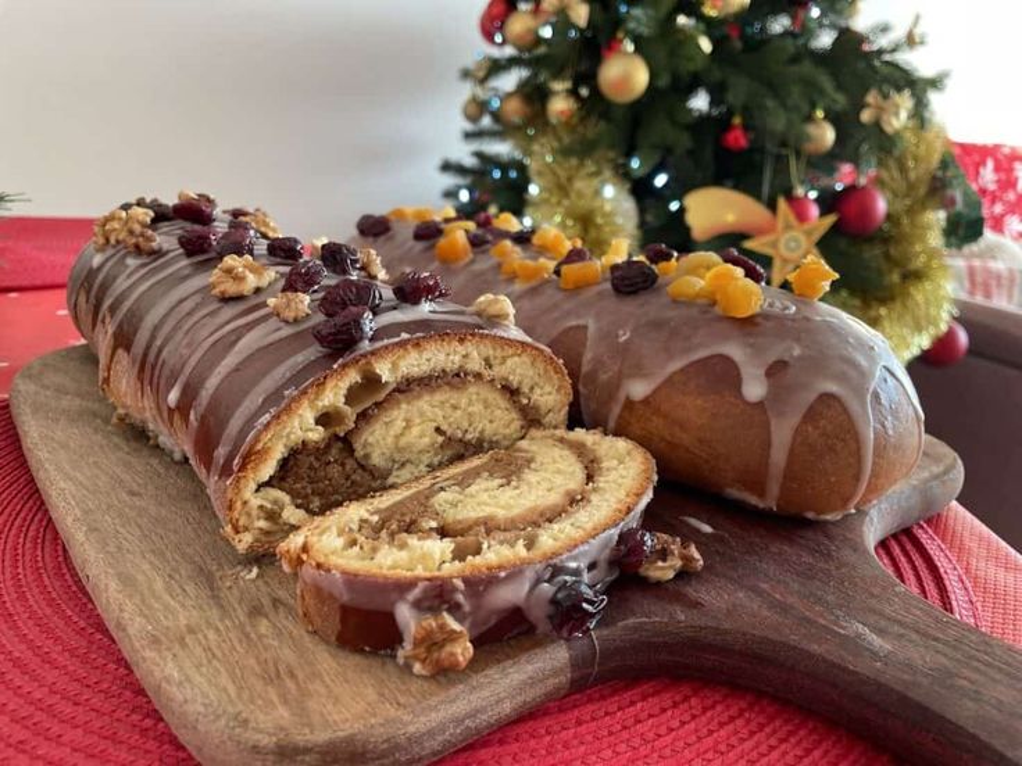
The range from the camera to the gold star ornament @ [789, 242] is seven hundred sixty-six millimetres.
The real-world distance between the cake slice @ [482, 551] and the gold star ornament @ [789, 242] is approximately four hundred twenty-four millimetres.
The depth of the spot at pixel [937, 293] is seven hundred ninety millimetres.
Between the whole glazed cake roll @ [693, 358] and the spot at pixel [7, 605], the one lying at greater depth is the whole glazed cake roll @ [693, 358].
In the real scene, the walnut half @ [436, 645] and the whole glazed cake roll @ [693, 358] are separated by one hundred fifty-two millimetres, point to point.
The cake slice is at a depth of three hundred ninety-four millimetres.
